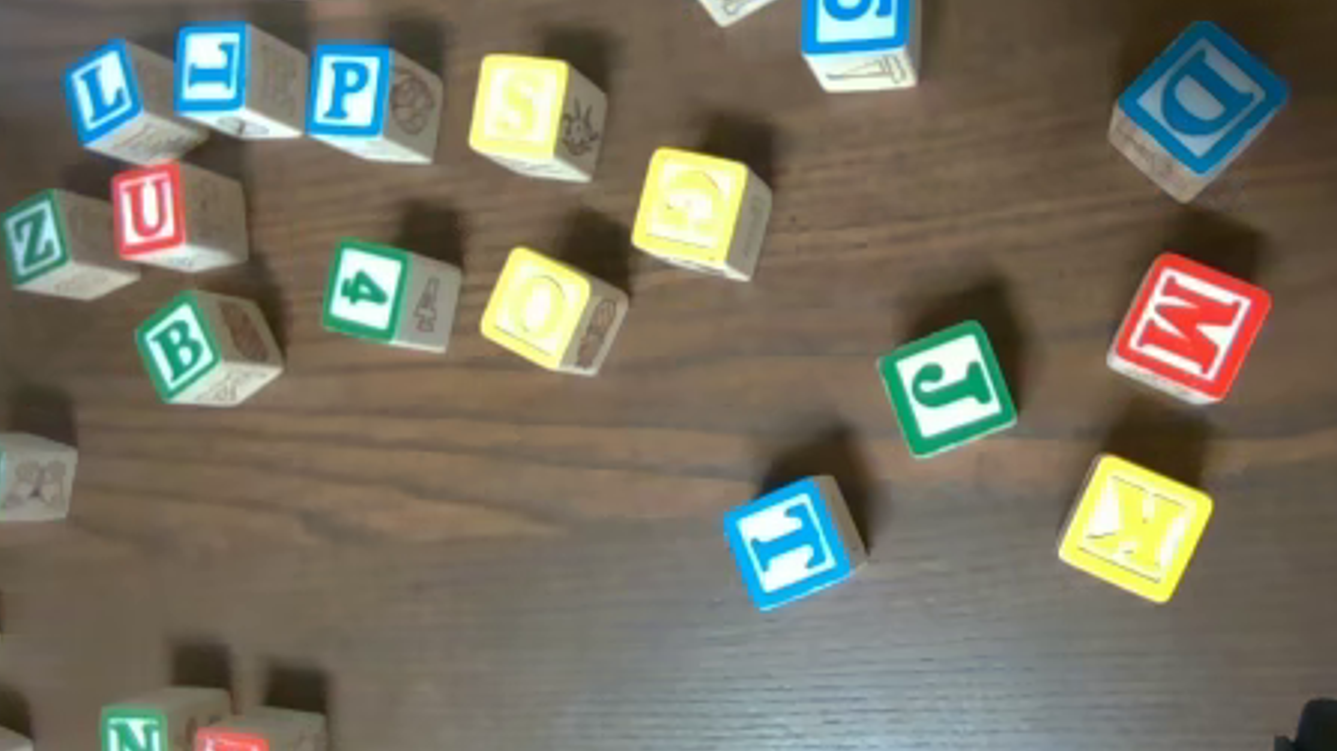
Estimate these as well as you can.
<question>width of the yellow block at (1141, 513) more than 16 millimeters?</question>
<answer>Yes</answer>
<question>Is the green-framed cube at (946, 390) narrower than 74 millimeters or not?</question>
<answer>Yes</answer>
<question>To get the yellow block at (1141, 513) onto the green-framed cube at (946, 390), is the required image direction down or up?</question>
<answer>up</answer>
